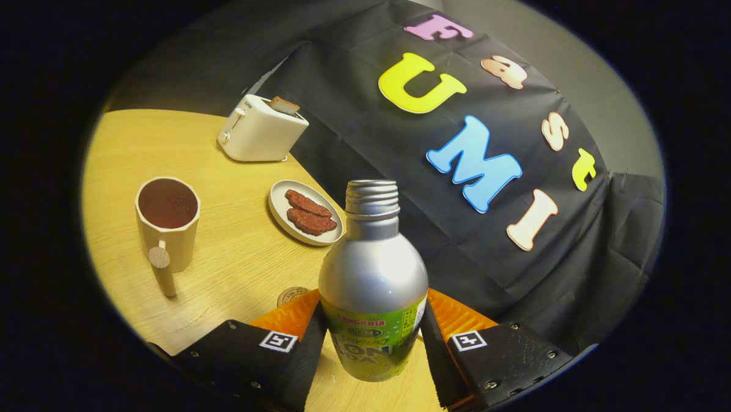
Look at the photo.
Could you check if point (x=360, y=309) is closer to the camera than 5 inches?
yes
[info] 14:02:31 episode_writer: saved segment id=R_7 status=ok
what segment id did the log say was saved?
the saved segment id is R_7.
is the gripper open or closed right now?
it's partly open, with its fingers closed around a bottle.
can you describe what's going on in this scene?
a gripper is holding up a silver bottle with a green and yellow label over a light wooden table. a toaster with bread in it, a mug of dark liquid and a plate of reddish-brown food sit on the table. behind it, a black cloth has colourful letters spelling "fast umi".
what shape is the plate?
the plate is round.
